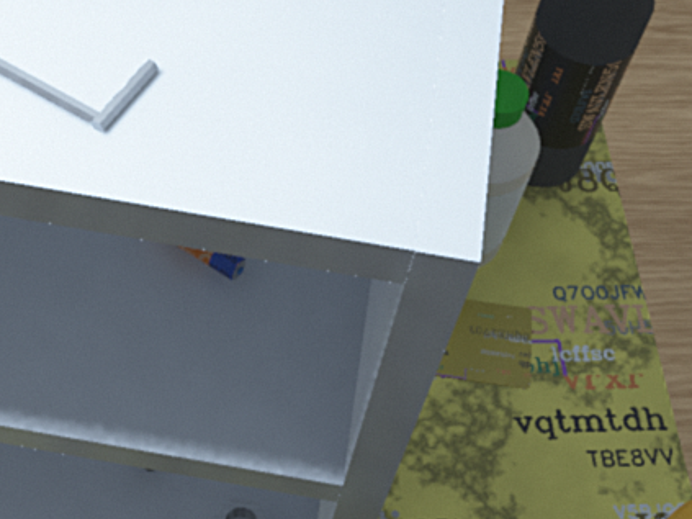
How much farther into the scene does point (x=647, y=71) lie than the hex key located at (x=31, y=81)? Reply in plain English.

Approximately 1811 millimetres.

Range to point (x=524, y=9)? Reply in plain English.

About 2197 millimetres from the camera.

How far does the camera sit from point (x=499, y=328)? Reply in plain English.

The camera is 726 millimetres from point (x=499, y=328).

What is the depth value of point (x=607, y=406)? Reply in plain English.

Depth: 707 millimetres.

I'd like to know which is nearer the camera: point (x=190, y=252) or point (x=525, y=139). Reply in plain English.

Point (x=190, y=252) is closest.

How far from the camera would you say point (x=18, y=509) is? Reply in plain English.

613 millimetres.

